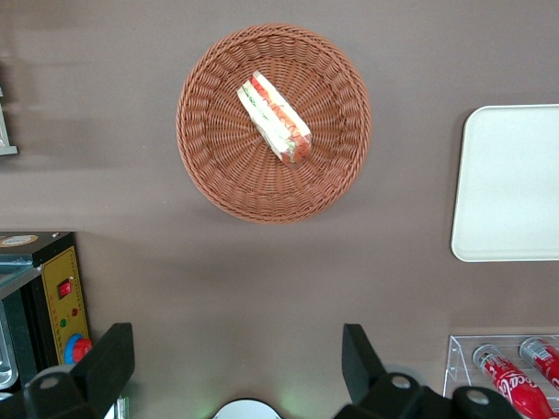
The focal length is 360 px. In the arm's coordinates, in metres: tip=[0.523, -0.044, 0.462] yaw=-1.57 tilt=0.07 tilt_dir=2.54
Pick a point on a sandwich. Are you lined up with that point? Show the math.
Sandwich: at (273, 117)
Going straight down, the gripper lands at: (269, 186)
Gap right in the picture ≈ 0.010 m
Gap up in the picture ≈ 0.109 m
Picture right, in the arm's axes = (cos(yaw), sin(yaw)) = (cos(-1.57), sin(-1.57)) = (0.001, -1.000)
Picture up, in the arm's axes = (-sin(yaw), cos(yaw)) = (1.000, 0.001)
Move = gap right · picture right + gap up · picture up = 0.010 · (0.001, -1.000) + 0.109 · (1.000, 0.001) = (0.109, -0.010) m
New position = tip + move = (0.523, -0.044) + (0.109, -0.010) = (0.632, -0.054) m
Length of the move = √(0.109² + (-0.010)²) = 0.109 m
Lined up (within 0.02 m)? 0.109 ≥ 0.02, so no
